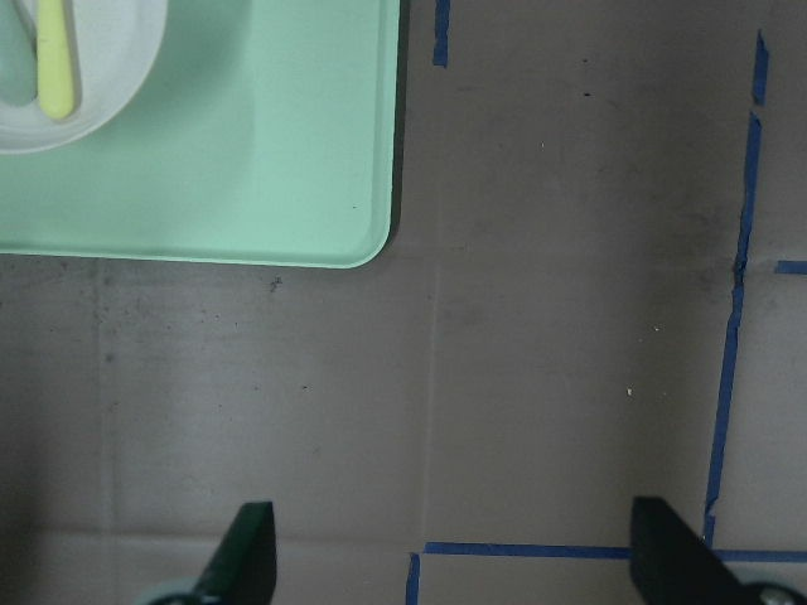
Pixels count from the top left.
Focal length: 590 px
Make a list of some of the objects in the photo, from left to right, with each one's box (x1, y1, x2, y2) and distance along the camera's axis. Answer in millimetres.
1. light green tray: [0, 0, 400, 267]; 422 mm
2. white plate: [0, 0, 168, 154]; 409 mm
3. grey-green object: [0, 0, 37, 106]; 409 mm
4. yellow plastic utensil: [37, 0, 76, 120]; 405 mm

